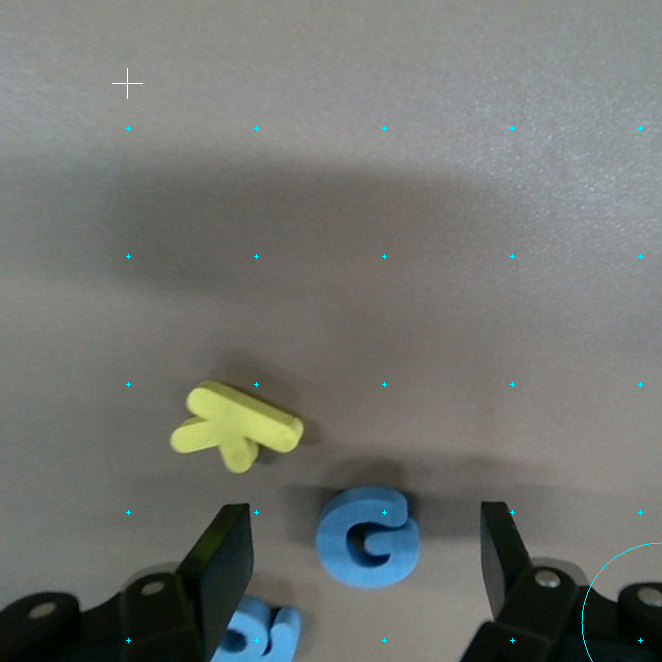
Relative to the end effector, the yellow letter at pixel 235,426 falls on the left.
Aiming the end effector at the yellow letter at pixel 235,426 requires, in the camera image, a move up.
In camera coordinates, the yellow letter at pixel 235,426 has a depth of 6 inches.
